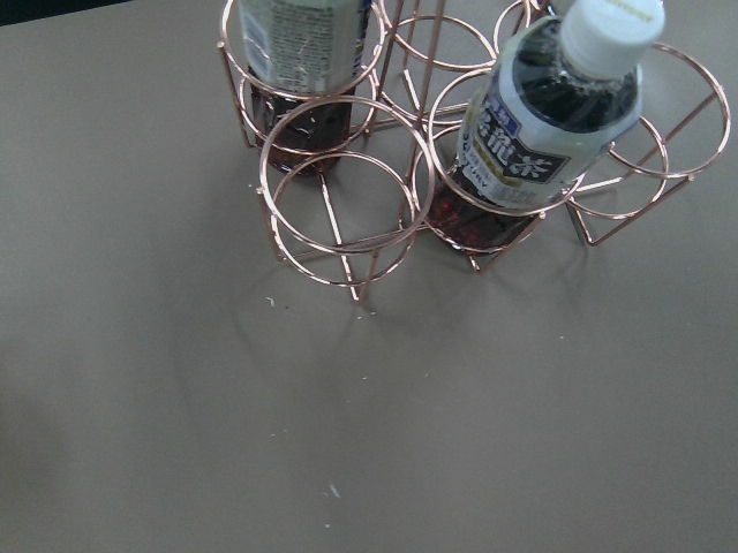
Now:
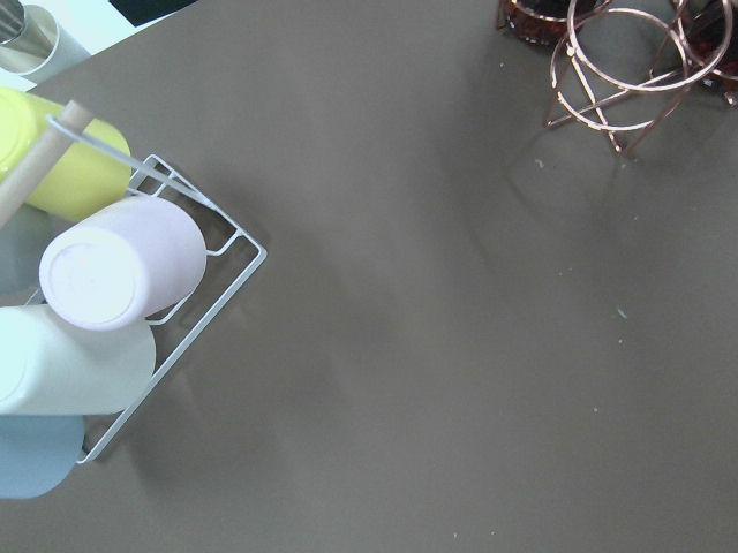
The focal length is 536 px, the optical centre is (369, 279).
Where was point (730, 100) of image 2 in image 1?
[474, 264]
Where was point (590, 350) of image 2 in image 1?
[291, 535]
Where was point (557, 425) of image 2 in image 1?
out of view
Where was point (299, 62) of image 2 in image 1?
[15, 139]
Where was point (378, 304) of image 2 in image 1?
[41, 451]
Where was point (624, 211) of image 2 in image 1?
[353, 368]
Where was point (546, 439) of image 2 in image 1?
out of view
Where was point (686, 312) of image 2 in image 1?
[404, 496]
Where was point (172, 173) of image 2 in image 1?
out of view
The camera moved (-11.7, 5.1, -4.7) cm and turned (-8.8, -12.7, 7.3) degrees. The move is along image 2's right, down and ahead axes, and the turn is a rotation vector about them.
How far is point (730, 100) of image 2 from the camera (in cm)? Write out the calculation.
Match in image 1: (474, 264)
Lens distortion: small
Corrected for the turn = (474, 264) rotated by (8.8, 12.7, -7.3) degrees = (600, 154)
Shift in x = 600 − 730 = -130 px
Pixels from centre = 600 − 369 = 231 px
Depth = (focal length × move right − pixels from centre × move ahead) ÷ shift = (536 × (-11.7) − 231 × (-4.7)) ÷ (-130) = (-6271.2 − (-1085.7)) ÷ (-130) = -5185.5 ÷ (-130) = 39.9 cm
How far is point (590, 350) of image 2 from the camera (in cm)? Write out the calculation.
Match in image 1: (291, 535)
Lens distortion: small
Corrected for the turn = (291, 535) rotated by (8.8, 12.7, -7.3) degrees = (438, 440)
Shift in x = 438 − 590 = -152 px
Pixels from centre = 438 − 369 = 69 px
Depth = (focal length × move right − pixels from centre × move ahead) ÷ shift = (536 × (-11.7) − 69 × (-4.7)) ÷ (-152) = (-6271.2 − (-324.3)) ÷ (-152) = -5946.9 ÷ (-152) = 39.1 cm
